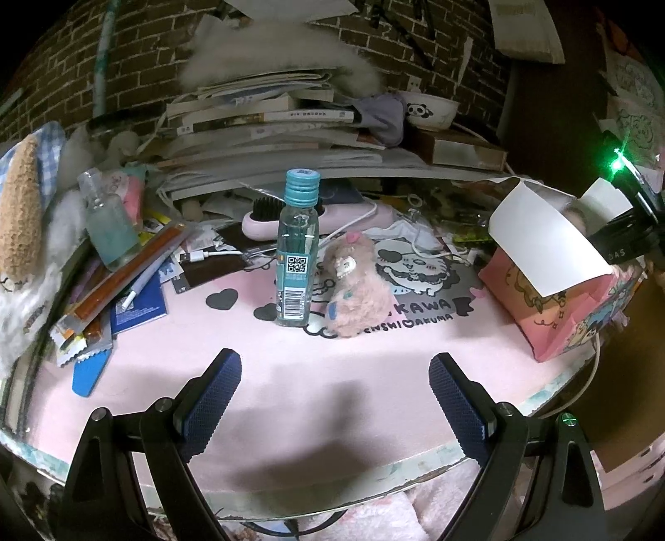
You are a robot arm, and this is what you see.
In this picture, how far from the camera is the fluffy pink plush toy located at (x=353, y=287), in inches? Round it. 7 inches
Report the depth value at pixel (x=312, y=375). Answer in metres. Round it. 0.17 metres
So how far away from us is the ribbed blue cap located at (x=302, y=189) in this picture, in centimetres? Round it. 14 centimetres
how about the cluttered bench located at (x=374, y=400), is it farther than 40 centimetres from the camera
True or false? false
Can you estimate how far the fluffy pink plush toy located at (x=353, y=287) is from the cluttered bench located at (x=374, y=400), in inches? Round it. 3 inches
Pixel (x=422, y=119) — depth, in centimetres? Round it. 33 centimetres
